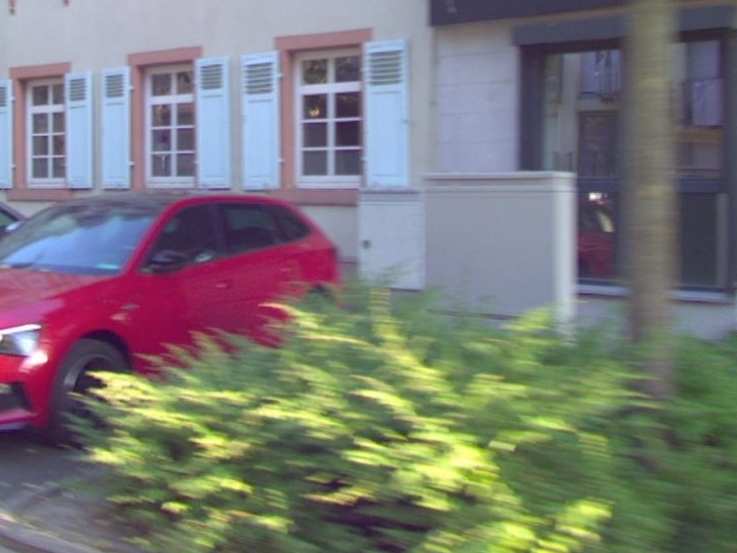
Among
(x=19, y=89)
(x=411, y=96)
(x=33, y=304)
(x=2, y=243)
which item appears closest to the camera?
(x=33, y=304)

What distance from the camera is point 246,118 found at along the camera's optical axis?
12141mm

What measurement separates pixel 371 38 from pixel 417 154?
4.60 feet

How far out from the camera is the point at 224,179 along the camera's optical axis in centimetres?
1246

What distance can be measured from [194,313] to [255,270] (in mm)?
777

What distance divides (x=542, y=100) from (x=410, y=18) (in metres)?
1.72

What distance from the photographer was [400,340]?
10.2 meters

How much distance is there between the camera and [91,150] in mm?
13592

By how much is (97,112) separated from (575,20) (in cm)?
670

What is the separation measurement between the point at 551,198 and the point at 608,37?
279cm

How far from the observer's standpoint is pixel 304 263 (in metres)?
7.99

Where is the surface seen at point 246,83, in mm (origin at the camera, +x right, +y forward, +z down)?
(-1498, 12116, -2299)

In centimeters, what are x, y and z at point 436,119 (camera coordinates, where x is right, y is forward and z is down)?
(70, 1095, -164)

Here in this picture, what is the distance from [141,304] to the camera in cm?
617

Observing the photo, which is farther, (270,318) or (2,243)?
(270,318)

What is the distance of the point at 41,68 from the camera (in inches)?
553

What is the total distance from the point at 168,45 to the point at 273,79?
5.93 ft

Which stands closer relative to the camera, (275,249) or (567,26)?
(275,249)

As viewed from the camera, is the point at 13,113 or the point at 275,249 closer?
the point at 275,249

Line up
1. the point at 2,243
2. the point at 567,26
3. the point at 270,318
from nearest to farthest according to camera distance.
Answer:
the point at 2,243, the point at 270,318, the point at 567,26

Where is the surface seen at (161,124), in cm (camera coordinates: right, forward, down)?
(-289, 1378, -206)

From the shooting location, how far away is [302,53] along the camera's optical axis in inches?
466

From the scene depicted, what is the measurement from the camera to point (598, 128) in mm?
13682
